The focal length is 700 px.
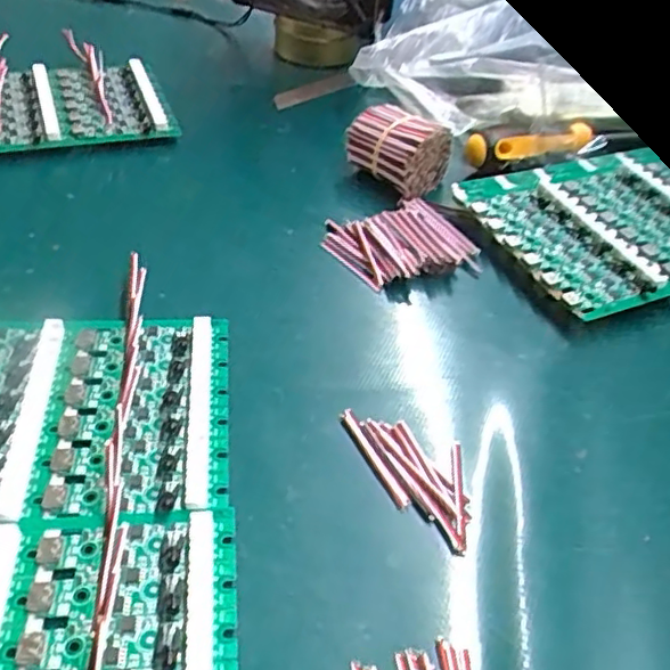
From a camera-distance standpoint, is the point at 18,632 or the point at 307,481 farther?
the point at 307,481

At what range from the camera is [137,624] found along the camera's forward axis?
0.710 ft

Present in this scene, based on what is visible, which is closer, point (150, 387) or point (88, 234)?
point (150, 387)

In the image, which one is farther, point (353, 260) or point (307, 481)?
point (353, 260)

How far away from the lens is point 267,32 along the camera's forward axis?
21.65 inches

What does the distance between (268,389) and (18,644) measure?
0.128 meters

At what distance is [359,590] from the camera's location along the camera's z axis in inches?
9.17

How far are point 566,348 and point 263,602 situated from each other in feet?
0.589

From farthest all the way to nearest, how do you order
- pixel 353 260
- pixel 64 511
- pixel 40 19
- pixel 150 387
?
pixel 40 19, pixel 353 260, pixel 150 387, pixel 64 511

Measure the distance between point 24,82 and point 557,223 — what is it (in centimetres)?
34.8

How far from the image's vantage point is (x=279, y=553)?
241 millimetres

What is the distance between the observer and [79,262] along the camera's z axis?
0.352m

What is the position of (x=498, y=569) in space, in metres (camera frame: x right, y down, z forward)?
(0.056, 0.080, 0.242)

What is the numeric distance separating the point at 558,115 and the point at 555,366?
0.189 m

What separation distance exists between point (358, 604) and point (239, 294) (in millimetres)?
162

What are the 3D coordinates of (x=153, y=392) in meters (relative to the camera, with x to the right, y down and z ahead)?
(-0.073, 0.023, 0.284)

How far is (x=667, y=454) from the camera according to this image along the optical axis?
281 millimetres

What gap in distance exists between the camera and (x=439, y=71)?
0.461m

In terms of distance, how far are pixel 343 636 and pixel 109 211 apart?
267 millimetres

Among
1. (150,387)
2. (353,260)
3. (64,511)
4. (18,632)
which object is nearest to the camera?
(18,632)

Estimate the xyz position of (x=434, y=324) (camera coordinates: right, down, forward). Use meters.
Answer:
(0.046, -0.005, 0.328)

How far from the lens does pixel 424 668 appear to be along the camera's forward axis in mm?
213

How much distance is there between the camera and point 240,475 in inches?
10.30
